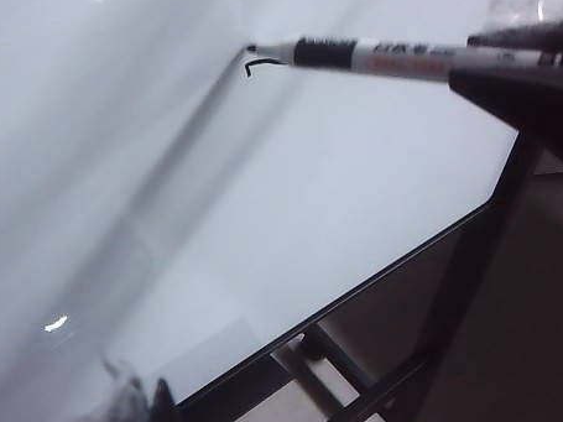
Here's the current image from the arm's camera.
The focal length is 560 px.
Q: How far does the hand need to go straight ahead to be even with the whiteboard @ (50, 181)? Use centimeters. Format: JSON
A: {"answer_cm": 16.2}
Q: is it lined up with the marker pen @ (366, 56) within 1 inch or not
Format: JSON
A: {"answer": false}
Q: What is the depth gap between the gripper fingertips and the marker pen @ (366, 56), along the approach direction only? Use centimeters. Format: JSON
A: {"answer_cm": 16.6}
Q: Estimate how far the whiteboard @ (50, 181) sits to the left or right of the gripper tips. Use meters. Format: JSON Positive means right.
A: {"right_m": -0.062}
